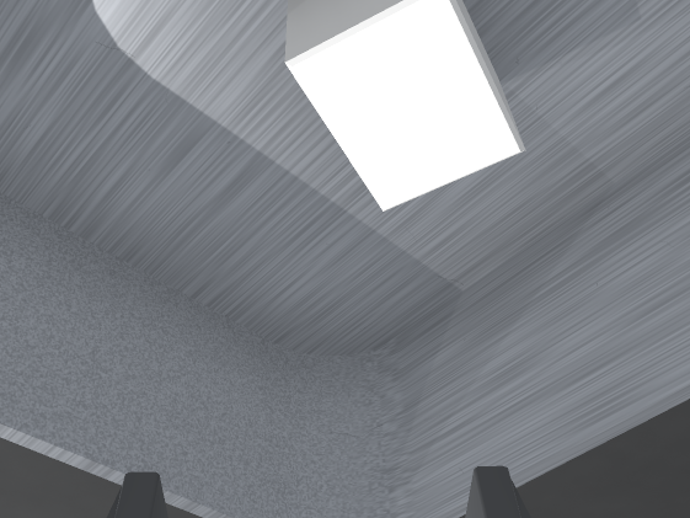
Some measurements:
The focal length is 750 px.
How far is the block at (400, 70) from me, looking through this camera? Approximately 18.7 centimetres.
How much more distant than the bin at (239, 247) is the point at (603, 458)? Approximately 11.4 centimetres.
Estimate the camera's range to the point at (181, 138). Approximately 24.8 centimetres.
